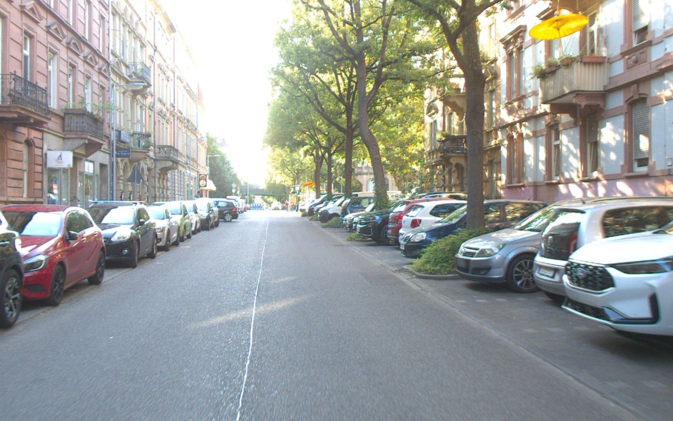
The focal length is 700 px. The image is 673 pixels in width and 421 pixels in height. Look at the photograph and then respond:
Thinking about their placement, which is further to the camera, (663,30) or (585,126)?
(585,126)

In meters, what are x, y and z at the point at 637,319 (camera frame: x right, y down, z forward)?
(2.87, 0.98, 6.81)

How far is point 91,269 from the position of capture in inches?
499

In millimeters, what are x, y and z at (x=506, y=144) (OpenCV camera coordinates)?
(8067, -2983, 33734)

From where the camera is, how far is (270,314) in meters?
9.74

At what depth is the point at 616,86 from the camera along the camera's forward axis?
2293 cm

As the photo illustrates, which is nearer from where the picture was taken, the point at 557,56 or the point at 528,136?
the point at 557,56

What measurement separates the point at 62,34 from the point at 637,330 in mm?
27173

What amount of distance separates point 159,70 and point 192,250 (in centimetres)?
3353

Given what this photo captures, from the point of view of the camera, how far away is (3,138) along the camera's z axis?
2287 cm

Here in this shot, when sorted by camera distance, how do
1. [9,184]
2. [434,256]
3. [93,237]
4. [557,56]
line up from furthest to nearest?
[557,56], [9,184], [434,256], [93,237]

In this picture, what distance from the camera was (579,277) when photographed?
7.73m

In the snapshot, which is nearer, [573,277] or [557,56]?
[573,277]

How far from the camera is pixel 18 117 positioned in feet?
71.3

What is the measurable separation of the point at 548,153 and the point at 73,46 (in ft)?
68.1

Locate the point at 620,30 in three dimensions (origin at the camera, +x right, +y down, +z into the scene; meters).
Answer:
(9.20, -5.56, 22.92)

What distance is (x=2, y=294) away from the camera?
27.9 feet

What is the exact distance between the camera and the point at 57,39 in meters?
28.1

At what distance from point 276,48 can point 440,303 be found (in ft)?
87.6

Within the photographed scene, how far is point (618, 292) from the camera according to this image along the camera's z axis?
22.7ft

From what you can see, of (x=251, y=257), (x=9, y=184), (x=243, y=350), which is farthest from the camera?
(x=9, y=184)

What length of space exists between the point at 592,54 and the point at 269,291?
50.8ft

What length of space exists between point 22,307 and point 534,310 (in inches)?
273
